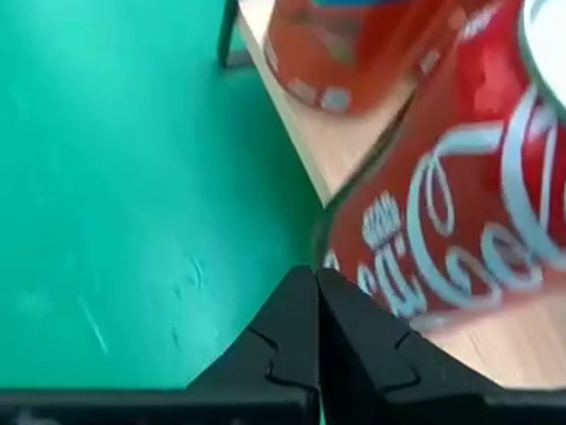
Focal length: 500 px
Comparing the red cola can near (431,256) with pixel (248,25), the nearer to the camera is the red cola can near (431,256).
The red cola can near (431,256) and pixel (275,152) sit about 15.7 centimeters from each other.
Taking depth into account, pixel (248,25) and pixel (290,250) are 11.1 centimeters apart.
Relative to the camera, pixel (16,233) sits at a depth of 21.6 centimeters.
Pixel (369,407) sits 6.6 centimeters from the camera.
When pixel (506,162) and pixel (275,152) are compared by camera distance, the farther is pixel (275,152).
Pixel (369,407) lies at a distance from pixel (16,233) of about 19.7 centimeters.
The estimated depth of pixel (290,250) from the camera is 24.7 centimeters.
